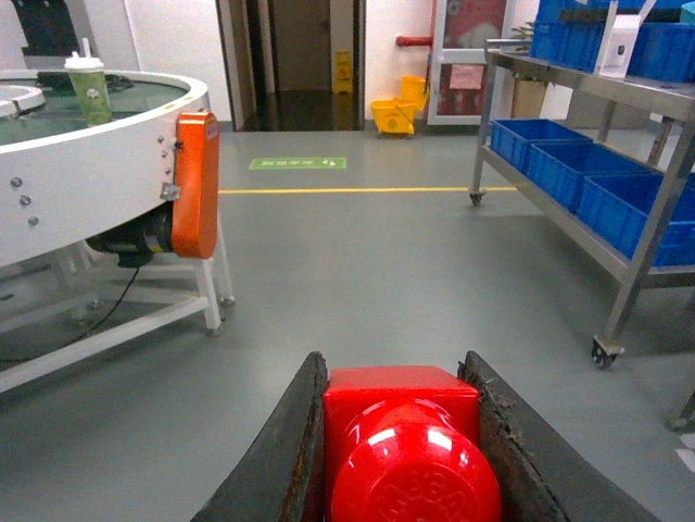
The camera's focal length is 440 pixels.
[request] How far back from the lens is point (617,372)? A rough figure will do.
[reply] Looking through the camera, point (617,372) is about 1.5 metres away.
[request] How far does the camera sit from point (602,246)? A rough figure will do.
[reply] Along the camera's viewing axis, point (602,246) is 1.5 metres out.
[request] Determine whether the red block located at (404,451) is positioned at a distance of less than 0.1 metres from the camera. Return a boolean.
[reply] true
